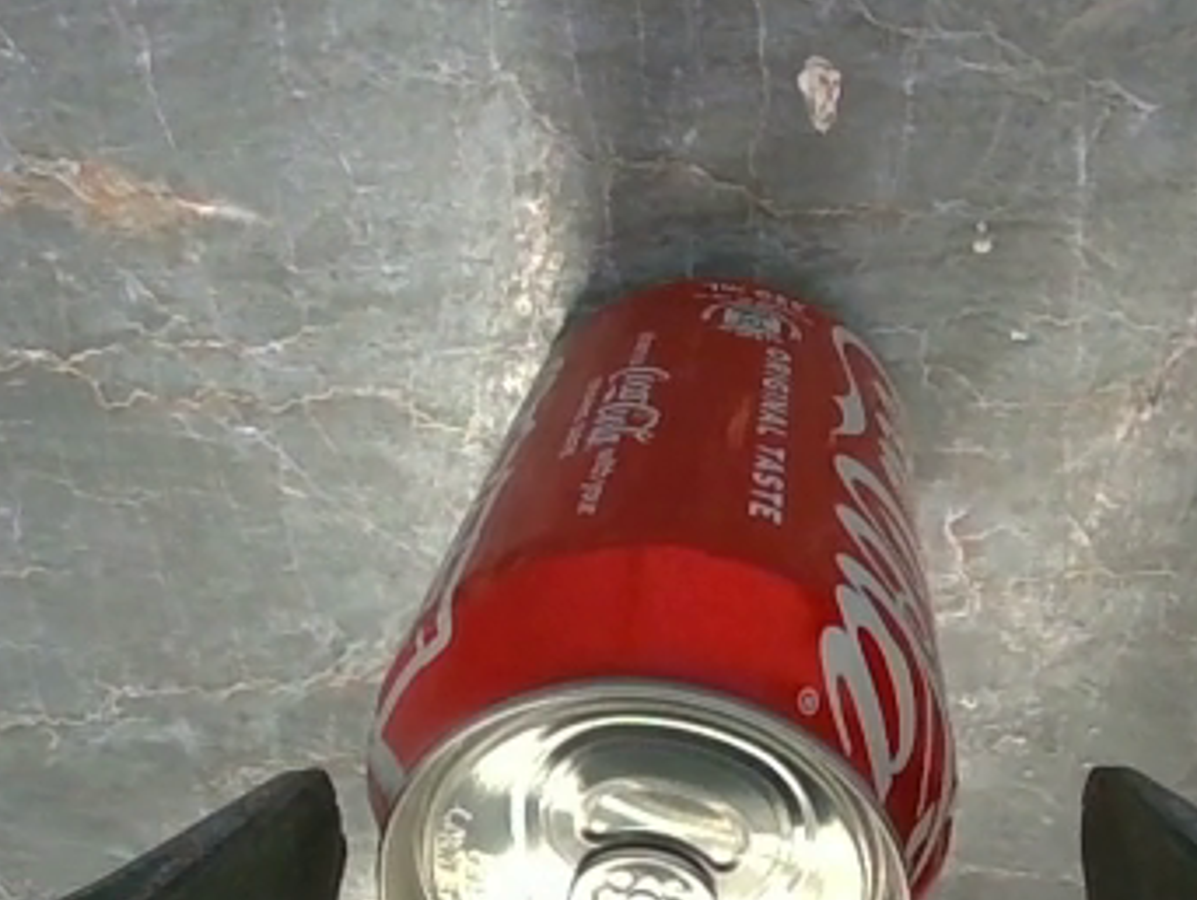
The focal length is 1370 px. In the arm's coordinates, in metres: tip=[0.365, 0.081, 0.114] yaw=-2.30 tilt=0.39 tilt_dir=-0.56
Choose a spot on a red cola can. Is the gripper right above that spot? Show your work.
Red cola can: at (677, 597)
Going straight down, the gripper lands at: (702, 786)
Offset right in the picture ≈ -0.002 m
Offset up in the picture ≈ 0.026 m
Picture right, in the arm's axes = (cos(yaw), sin(yaw)) = (cos(-2.30), sin(-2.30)) = (-0.666, -0.746)
Picture up, in the arm's axes = (-sin(yaw), cos(yaw)) = (0.746, -0.666)
Move = offset right * picture right + offset up * picture up = -0.002 * (-0.666, -0.746) + 0.026 * (0.746, -0.666) = (0.021, -0.016) m
Target = tip + move = (0.365, 0.081) + (0.021, -0.016) = (0.386, 0.065) m
Distance to move = sqrt(0.021^2 + (-0.016)^2) = 0.026 m
Lined up (within 0.02 m)? 0.026 >= 0.02, so no
